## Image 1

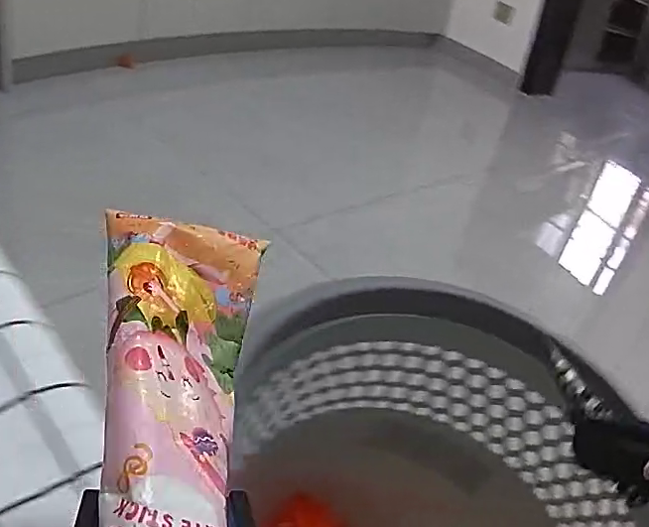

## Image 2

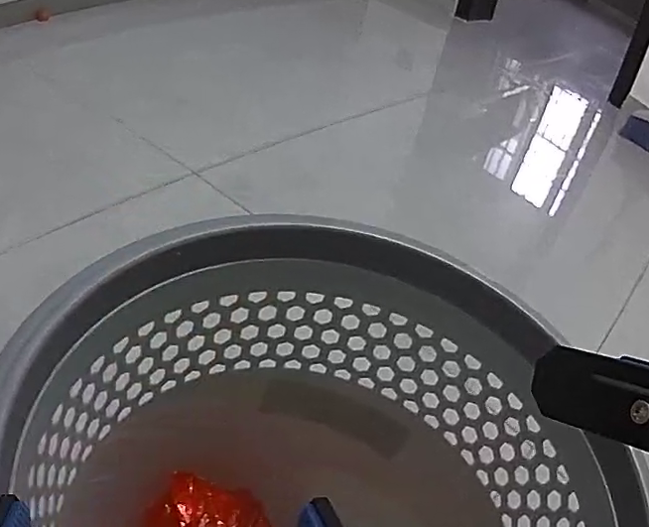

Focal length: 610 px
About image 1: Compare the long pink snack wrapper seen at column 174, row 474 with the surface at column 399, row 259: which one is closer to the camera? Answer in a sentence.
Of the long pink snack wrapper seen at column 174, row 474 and the surface at column 399, row 259, the shallower in depth is the long pink snack wrapper seen at column 174, row 474.
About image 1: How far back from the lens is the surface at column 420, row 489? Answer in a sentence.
The camera is separated from the surface at column 420, row 489 by 40.1 centimetres.
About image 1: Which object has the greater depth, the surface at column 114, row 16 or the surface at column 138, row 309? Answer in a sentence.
Of the surface at column 114, row 16 and the surface at column 138, row 309, the more remote from the camera is the surface at column 114, row 16.
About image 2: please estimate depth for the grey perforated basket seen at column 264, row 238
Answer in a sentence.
In camera coordinates, the grey perforated basket seen at column 264, row 238 has a depth of 27.0 centimetres.
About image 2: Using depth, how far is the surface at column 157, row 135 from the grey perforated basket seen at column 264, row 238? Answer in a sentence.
The actual distance between the surface at column 157, row 135 and the grey perforated basket seen at column 264, row 238 is close to 99.7 centimetres.
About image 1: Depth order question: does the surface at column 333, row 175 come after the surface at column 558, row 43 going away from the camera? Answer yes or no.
no
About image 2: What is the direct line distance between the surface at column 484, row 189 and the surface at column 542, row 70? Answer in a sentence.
The Euclidean distance from the surface at column 484, row 189 to the surface at column 542, row 70 measures 121.5 centimetres.
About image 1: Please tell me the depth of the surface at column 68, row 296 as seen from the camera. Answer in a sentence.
Relative to the camera, the surface at column 68, row 296 sits at a depth of 92.1 centimetres.
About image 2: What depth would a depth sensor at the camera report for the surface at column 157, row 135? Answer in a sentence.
From the lens, the surface at column 157, row 135 is about 118.6 centimetres away.
